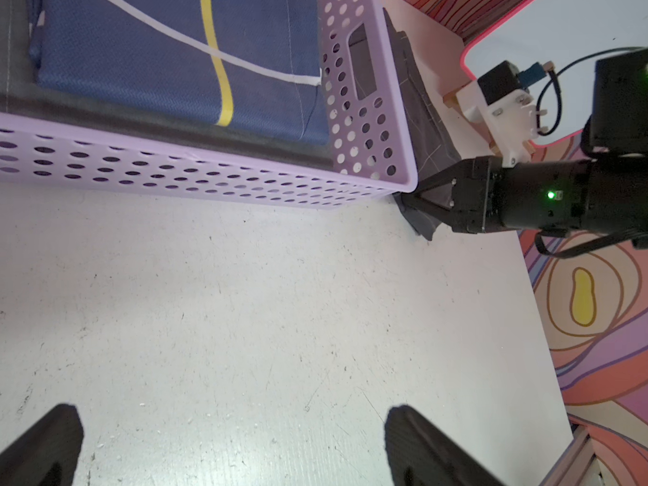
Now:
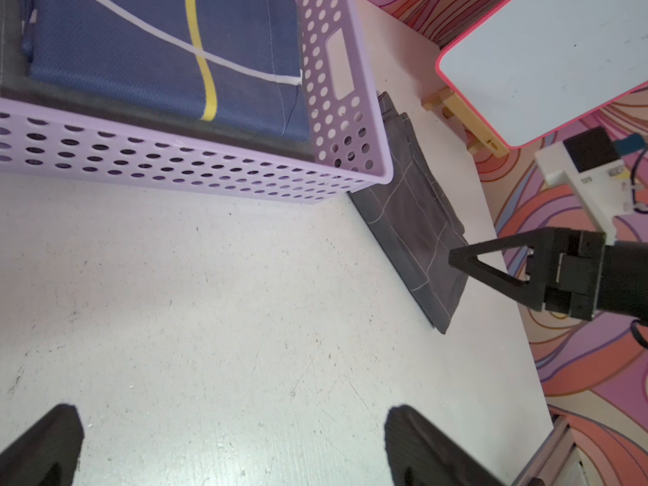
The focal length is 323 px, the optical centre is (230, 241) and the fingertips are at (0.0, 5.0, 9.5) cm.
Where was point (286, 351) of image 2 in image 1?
[300, 364]
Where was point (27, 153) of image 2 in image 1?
[35, 165]
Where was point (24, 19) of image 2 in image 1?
[32, 21]
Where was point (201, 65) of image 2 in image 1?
[216, 67]
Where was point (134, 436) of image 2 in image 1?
[145, 455]
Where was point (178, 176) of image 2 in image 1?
[192, 185]
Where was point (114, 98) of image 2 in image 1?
[125, 105]
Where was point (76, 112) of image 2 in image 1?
[84, 126]
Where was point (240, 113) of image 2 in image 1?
[257, 117]
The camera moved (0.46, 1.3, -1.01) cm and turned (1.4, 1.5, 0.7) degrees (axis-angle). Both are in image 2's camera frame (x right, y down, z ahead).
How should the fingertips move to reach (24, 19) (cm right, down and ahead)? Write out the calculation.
In image 1: (32, 21)
Lens distortion: small
With the camera's turn undone = (32, 21) rotated by (-1.4, -1.5, -0.7) degrees = (21, 31)
Shift in y = 31 - 19 = 12 px
Pixels from centre = 31 - 241 = -210 px
Depth = (focal length * move down - pixels from centre * move ahead) / shift = (323 * 1.3 - (-210) * (-1.01)) / 12 = (419.9 - 212.1) / 12 = 207.8 / 12 = 17.3 cm
Right of the camera ~ -11.1 cm
Down from the camera ~ -11.2 cm
From the fingertips = (right, down, depth) - fingertips = (-11.1, -11.2, 17.3) - (0.0, 5.0, 9.5) = (-11.1, -16.2, 7.8) cm
Is that point where the fingertips would close? no
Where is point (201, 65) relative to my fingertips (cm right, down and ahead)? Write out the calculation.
In image 1: (216, 67)
Lens distortion: small, but non-square pixels can throw off triangulation
Estimated depth ~ 23.4 cm
Right of the camera ~ -2.1 cm
Down from the camera ~ -12.0 cm
From the fingertips = (right, down, depth) - fingertips = (-2.1, -12.0, 23.4) - (0.0, 5.0, 9.5) = (-2.1, -17.0, 13.9) cm
Is that point where the fingertips would close? no
